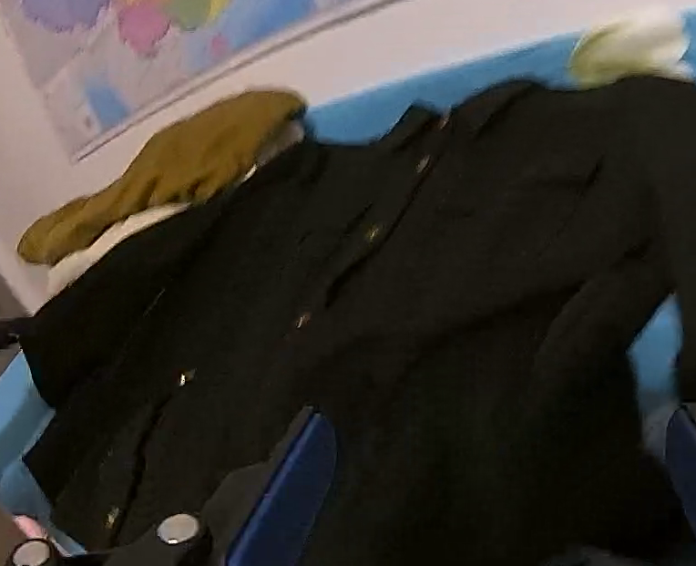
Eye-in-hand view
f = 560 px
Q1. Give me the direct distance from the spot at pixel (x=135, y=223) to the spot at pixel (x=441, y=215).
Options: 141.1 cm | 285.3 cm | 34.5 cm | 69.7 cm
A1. 34.5 cm

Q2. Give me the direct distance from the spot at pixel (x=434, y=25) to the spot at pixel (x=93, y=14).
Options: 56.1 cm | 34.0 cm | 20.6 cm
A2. 56.1 cm

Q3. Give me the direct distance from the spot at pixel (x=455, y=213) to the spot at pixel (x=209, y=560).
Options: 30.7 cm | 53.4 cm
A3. 30.7 cm

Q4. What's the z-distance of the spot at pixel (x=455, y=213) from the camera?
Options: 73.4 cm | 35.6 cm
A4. 35.6 cm

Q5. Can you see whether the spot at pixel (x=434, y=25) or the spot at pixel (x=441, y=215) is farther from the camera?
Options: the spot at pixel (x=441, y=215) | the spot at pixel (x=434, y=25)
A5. the spot at pixel (x=434, y=25)

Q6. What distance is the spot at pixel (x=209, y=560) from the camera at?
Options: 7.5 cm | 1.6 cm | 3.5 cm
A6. 7.5 cm

